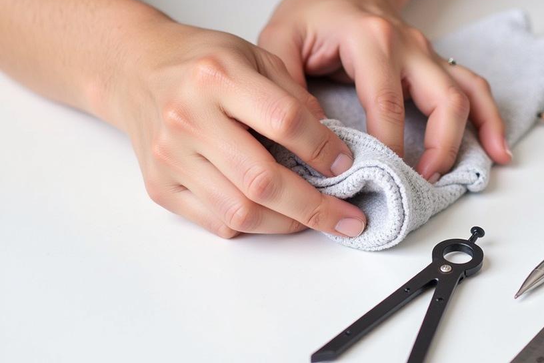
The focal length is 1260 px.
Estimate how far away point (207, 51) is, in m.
0.695
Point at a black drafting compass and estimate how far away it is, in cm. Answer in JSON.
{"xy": [405, 295], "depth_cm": 64.9}
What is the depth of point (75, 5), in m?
0.811
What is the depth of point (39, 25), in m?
0.821
